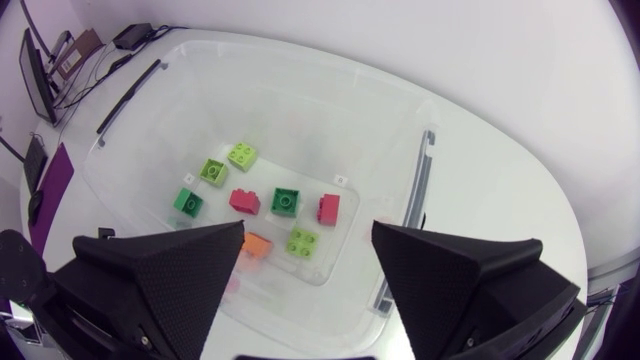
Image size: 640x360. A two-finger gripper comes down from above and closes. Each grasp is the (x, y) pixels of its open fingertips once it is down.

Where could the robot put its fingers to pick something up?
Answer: [[267, 202], [308, 208]]

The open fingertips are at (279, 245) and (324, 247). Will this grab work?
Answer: Yes

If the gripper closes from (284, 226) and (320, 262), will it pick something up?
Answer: Yes

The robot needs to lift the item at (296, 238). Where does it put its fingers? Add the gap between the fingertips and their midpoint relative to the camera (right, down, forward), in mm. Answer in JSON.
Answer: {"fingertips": [[282, 237], [323, 250]], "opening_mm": 53, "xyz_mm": [-10, 94, 271]}

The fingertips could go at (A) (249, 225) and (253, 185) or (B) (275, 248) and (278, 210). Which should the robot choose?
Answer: A

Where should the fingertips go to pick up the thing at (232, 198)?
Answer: [[243, 221], [252, 188]]

